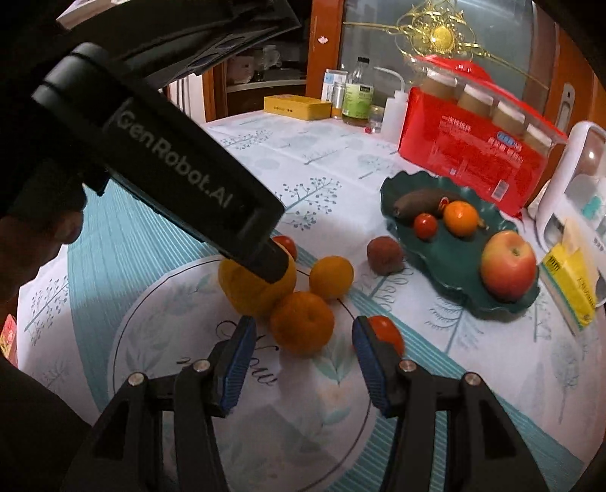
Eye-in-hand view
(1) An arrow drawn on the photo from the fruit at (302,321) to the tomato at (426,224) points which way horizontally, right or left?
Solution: Right
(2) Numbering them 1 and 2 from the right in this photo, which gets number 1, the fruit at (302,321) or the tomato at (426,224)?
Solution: The tomato
